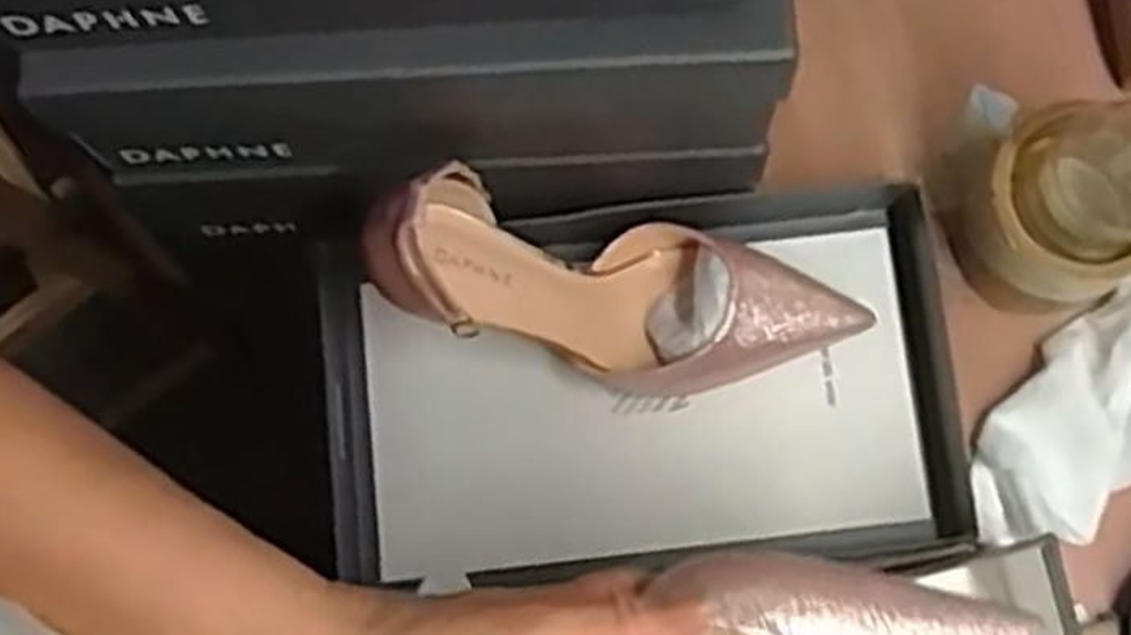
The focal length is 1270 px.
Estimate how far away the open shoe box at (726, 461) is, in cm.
64.1
